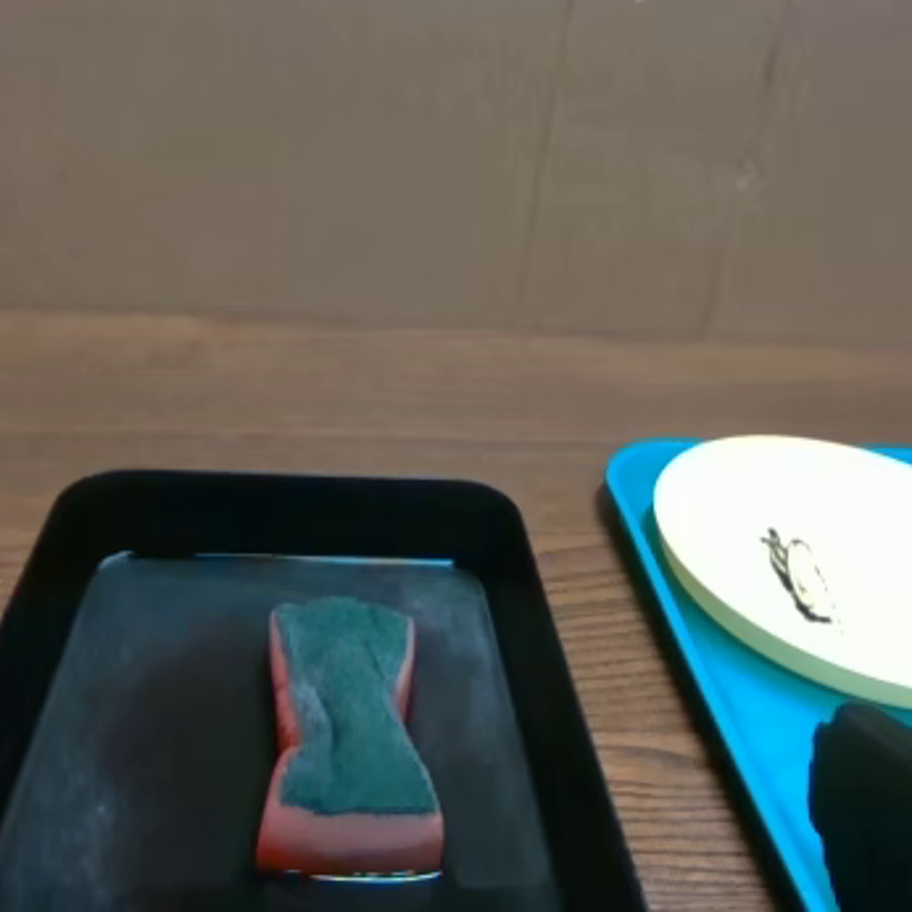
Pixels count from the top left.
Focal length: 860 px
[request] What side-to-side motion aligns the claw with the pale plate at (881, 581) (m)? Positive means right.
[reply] +0.221
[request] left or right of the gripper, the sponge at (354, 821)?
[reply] left
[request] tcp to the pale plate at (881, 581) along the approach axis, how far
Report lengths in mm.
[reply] 253
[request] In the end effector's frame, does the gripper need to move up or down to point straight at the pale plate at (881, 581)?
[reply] down
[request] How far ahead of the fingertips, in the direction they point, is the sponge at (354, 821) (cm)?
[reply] 9.8
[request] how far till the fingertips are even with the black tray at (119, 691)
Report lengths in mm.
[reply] 163
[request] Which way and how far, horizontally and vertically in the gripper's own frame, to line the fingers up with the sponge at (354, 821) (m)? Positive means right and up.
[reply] [-0.013, -0.130]
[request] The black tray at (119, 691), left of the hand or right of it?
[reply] left
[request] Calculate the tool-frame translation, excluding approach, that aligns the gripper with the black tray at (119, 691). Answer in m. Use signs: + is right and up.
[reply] [-0.100, -0.142]
